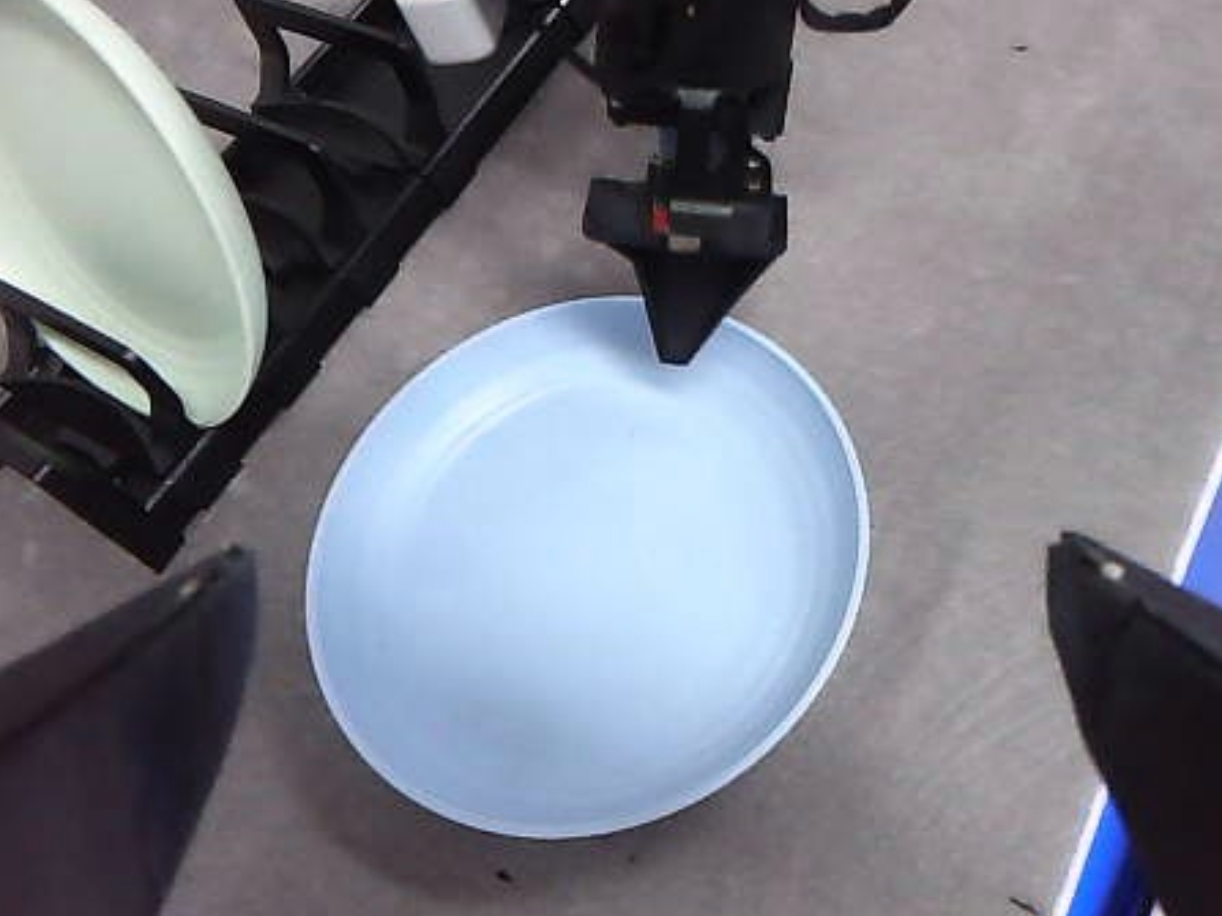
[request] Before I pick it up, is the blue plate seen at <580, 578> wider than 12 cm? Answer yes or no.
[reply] yes
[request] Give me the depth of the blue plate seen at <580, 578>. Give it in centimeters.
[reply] approx. 44.6 cm
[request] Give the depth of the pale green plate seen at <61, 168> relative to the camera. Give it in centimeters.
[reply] approx. 49.0 cm
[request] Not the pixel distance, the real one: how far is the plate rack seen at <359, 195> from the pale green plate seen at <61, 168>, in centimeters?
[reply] approx. 12.0 cm
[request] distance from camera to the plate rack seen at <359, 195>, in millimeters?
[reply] approx. 554 mm
